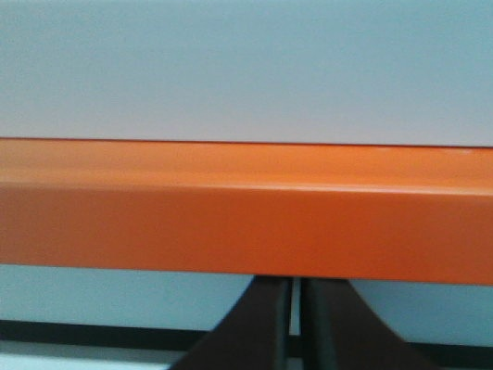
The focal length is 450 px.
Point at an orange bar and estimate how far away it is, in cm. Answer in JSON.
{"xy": [297, 225], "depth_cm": 9.0}
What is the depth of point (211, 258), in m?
0.09
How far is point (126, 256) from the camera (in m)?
0.10
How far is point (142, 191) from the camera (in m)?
0.09
